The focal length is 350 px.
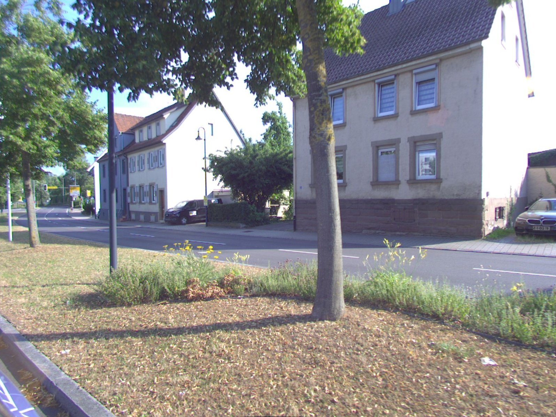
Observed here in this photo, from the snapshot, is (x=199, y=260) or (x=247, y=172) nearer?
(x=199, y=260)

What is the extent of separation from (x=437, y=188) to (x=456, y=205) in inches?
36.5

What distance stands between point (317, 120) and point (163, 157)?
27.8 meters

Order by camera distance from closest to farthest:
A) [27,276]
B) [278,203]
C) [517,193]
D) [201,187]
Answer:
[27,276], [517,193], [278,203], [201,187]

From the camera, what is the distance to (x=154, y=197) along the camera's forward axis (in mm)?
30902

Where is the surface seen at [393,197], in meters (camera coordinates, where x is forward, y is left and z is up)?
(15.20, -5.06, 0.45)

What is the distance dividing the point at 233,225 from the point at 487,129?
49.5 ft

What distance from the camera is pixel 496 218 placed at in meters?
14.1

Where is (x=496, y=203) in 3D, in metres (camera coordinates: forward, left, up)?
(14.09, -8.81, 0.22)

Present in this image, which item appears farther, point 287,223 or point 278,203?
point 278,203

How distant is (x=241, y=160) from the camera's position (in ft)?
76.9

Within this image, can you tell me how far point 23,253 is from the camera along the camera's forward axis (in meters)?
11.0

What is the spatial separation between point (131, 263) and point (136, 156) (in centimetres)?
2799

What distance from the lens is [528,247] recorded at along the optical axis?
11.3 meters

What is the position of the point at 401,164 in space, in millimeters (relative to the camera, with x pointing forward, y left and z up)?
(14921, -5277, 1833)

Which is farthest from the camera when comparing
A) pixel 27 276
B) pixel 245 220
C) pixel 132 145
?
pixel 132 145

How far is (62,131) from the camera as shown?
11.9m

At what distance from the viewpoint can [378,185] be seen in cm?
1569

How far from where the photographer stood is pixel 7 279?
7.18 meters

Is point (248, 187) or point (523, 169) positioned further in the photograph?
point (248, 187)

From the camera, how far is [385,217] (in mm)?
15478

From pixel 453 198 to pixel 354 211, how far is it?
14.3ft

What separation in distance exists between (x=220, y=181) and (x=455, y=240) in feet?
59.2
